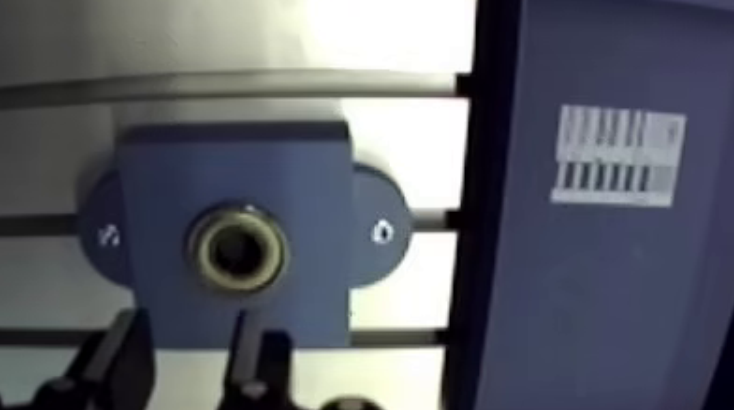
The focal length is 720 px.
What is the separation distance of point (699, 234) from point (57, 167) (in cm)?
24.5

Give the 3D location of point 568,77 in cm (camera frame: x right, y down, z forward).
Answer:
(6.9, -4.4, 23.8)

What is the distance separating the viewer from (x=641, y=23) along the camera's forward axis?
0.232 meters

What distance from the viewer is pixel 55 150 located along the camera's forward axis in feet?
0.785

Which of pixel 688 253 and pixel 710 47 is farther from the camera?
pixel 688 253

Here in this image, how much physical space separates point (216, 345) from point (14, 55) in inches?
4.93

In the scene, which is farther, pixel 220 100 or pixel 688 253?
pixel 688 253

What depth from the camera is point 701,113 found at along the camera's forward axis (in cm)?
24.5

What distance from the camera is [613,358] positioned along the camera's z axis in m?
0.282

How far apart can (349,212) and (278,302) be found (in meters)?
0.040

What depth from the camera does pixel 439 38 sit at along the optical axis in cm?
23.5

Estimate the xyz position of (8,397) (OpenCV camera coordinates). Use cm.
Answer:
(-15.6, 8.2, 27.6)

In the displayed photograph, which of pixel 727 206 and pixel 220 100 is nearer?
pixel 220 100

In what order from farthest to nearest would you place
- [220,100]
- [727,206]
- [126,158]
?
[727,206] → [220,100] → [126,158]

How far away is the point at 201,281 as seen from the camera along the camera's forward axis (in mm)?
234

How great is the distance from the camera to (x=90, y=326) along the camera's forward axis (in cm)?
26.6

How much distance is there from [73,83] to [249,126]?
6.7 centimetres

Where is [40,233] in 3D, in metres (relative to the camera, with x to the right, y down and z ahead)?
(-0.124, 0.009, 0.253)

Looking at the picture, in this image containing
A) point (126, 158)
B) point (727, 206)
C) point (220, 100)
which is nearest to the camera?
point (126, 158)

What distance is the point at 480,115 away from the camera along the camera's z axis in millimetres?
250

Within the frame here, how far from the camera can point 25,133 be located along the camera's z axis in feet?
0.773

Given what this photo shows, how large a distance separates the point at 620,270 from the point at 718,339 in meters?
0.066

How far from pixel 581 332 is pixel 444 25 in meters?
0.132
